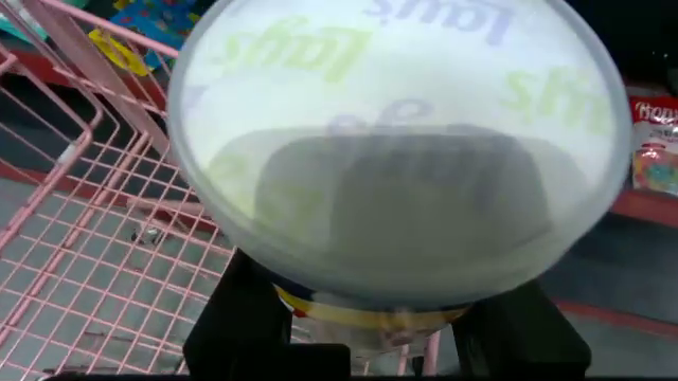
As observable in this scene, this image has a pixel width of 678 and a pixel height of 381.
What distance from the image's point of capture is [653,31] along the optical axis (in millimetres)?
588

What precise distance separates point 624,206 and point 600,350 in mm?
558

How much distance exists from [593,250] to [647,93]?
492mm

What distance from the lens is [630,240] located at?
0.943 meters

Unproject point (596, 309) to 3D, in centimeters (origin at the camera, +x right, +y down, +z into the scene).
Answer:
(62.8, 27.4, 83.8)

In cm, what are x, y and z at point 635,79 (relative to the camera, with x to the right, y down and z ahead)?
(53.8, -21.7, 62.3)

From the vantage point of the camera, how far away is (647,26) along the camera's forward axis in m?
0.584

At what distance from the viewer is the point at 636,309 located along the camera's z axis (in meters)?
0.864

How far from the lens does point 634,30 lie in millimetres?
592

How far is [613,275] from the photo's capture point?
0.897 metres

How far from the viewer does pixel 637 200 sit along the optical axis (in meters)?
0.514

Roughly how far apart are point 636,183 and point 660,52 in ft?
0.965

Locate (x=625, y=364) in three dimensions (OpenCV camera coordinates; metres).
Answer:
(0.718, 0.421, 0.865)

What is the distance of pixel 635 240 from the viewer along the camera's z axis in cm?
94.4

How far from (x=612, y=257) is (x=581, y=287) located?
144 mm

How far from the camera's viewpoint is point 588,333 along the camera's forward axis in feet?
2.900

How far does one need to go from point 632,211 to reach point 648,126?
13.4 centimetres
